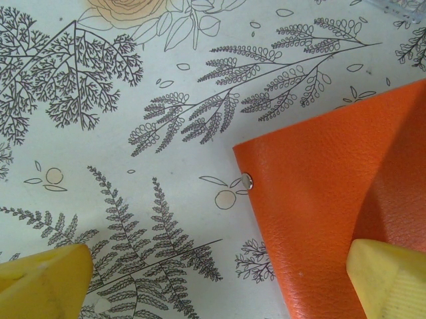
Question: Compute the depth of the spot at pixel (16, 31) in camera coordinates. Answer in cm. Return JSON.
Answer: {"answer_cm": 11.3}

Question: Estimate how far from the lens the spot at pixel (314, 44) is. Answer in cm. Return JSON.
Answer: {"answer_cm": 10.7}

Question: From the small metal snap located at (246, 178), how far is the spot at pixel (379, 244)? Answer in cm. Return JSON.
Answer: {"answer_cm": 4.8}

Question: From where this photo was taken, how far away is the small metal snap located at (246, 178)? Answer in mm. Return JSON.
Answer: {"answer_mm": 97}

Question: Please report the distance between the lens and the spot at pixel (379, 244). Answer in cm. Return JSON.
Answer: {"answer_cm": 8.4}

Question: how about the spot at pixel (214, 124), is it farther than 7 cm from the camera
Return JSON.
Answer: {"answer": true}

